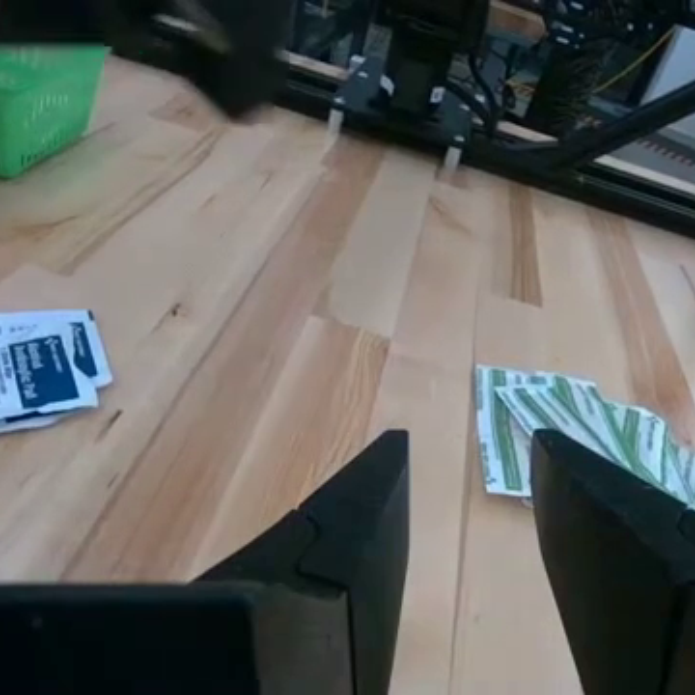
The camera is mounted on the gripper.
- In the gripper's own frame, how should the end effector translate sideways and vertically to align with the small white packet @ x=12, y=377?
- left 0.162 meters; down 0.032 meters
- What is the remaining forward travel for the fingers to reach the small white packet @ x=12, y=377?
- approx. 0.119 meters
